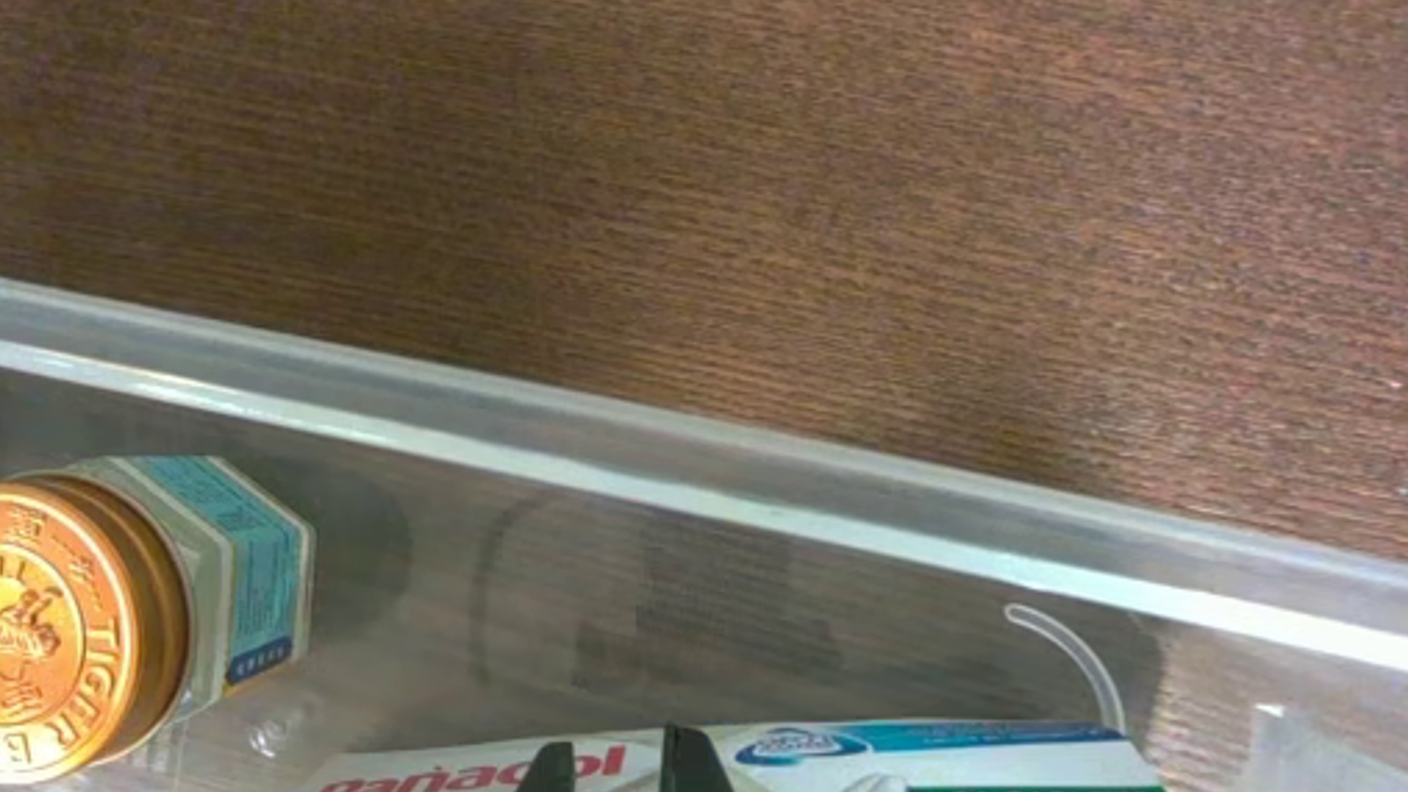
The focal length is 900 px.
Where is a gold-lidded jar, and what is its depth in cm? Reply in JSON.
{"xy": [31, 607], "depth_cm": 11.2}
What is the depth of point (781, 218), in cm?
15.4
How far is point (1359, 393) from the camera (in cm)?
14.3
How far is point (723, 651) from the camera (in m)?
0.16
